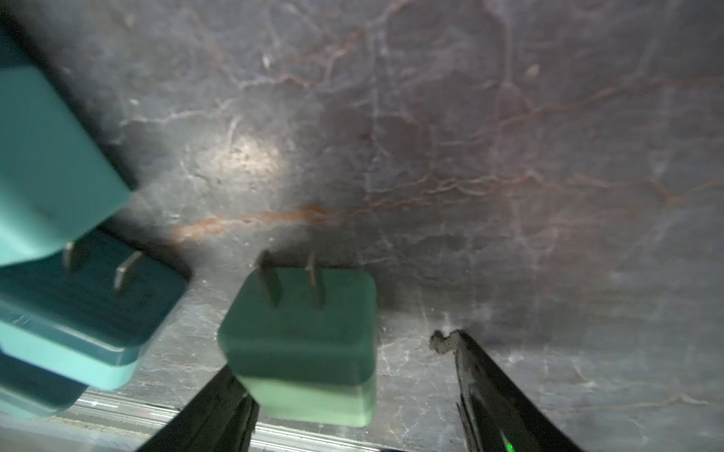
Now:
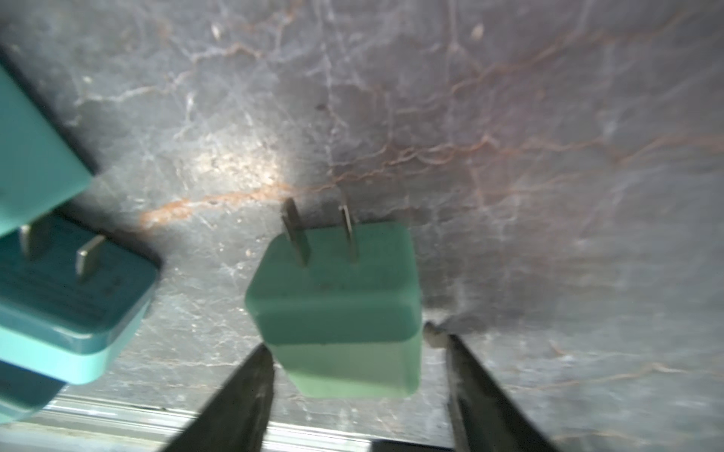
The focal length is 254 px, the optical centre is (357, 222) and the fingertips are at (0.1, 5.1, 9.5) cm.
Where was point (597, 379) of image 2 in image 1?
[620, 406]
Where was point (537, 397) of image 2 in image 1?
[555, 419]
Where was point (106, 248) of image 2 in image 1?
[140, 262]
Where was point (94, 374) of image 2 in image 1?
[122, 381]
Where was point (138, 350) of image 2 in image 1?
[159, 353]
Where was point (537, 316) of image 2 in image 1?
[564, 343]
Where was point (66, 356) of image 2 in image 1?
[99, 366]
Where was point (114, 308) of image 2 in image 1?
[146, 322]
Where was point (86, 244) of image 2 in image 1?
[125, 261]
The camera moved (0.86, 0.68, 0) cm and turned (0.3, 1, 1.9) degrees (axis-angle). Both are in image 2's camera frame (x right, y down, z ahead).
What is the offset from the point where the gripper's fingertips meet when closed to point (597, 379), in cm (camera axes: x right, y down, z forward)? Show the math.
In image 1: (620, 406)
Lens distortion: small
Without the rotation = (620, 406) rotated by (-0.3, -1, -1.9) degrees = (618, 396)
Disparity in x = 618 − 597 = 21 px
Pixels from centre = 618 − 357 = 261 px
Depth = (focal length × move right − pixels from centre × move ahead) / disparity = (254 × 0.86 − 261 × 0) / 21 = (218.44 − 0) / 21 = 218.44 / 21 = 10.4 cm
Right of the camera ≈ 9.9 cm
Down from the camera ≈ 6.1 cm
From the fingertips = (right, down, depth) − fingertips = (9.9, 6.1, 10.4) − (0.1, 5.1, 9.5) = (9.8, 1.0, 0.9) cm
Would the fingertips close on that exact spot? no
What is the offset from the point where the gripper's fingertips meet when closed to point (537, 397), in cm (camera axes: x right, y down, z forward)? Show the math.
In image 1: (555, 419)
Lens distortion: small
Without the rotation = (555, 419) rotated by (-0.3, -1, -1.9) degrees = (555, 412)
Disparity in x = 555 − 537 = 18 px
Pixels from centre = 555 − 357 = 198 px
Depth = (focal length × move right − pixels from centre × move ahead) / disparity = (254 × 0.86 − 198 × 0) / 18 = (218.44 − 0) / 18 = 218.44 / 18 = 12.1 cm
Right of the camera ≈ 8.7 cm
Down from the camera ≈ 7.8 cm
From the fingertips = (right, down, depth) − fingertips = (8.7, 7.8, 12.1) − (0.1, 5.1, 9.5) = (8.6, 2.7, 2.6) cm
Would the fingertips close on that exact spot? no
